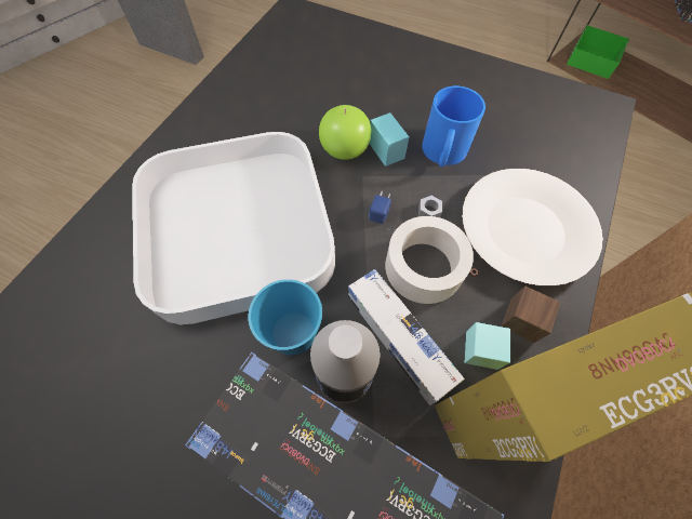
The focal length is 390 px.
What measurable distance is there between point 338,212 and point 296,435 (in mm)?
410

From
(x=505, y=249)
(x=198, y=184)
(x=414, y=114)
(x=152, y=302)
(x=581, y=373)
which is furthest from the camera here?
(x=414, y=114)

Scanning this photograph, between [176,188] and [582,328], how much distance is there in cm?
61.6

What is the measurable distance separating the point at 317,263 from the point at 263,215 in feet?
0.379

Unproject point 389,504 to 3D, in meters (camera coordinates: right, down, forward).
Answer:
(0.023, 0.128, 0.203)

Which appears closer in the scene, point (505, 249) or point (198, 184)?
point (505, 249)

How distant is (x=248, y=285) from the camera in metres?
0.531

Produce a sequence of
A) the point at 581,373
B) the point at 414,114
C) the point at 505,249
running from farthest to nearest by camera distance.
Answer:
the point at 414,114, the point at 505,249, the point at 581,373

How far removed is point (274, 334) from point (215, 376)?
86 mm

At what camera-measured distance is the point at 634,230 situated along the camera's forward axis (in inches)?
51.93

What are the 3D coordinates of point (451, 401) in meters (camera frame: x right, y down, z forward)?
(0.108, 0.146, 0.397)

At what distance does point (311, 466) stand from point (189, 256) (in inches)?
16.27

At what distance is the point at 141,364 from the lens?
0.486 metres

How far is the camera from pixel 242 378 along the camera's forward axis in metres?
0.231

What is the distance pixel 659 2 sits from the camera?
4.674ft

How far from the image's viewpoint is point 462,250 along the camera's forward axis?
0.507m

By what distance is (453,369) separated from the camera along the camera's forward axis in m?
0.448

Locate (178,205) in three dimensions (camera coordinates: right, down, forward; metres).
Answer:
(-0.254, -0.081, 0.590)

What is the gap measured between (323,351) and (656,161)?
167.5cm

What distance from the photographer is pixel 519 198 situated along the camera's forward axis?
599mm

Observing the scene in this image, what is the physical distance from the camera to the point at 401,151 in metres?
0.617

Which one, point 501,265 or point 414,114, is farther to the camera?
point 414,114
